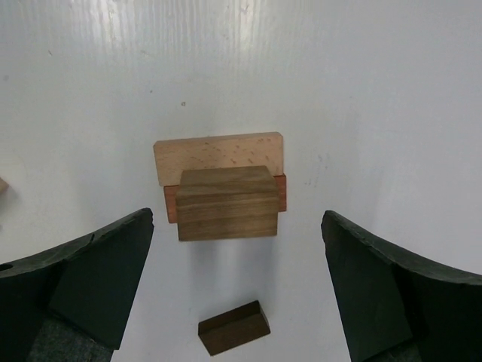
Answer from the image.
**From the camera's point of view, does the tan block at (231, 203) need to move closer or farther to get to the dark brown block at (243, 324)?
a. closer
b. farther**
b.

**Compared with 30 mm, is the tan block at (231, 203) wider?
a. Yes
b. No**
a.

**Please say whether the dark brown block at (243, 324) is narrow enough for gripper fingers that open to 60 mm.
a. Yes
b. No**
a.

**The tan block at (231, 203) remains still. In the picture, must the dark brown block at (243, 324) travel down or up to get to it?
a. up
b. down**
a.

